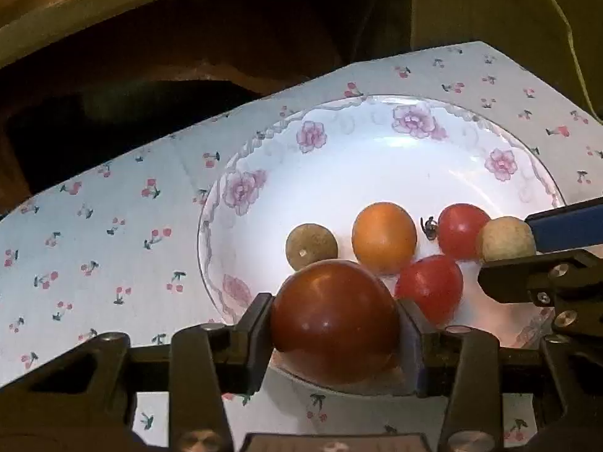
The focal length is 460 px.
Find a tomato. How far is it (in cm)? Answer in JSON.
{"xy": [334, 320], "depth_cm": 12.4}
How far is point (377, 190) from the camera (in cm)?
26.1
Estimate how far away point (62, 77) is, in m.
0.314
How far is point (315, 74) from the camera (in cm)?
42.1
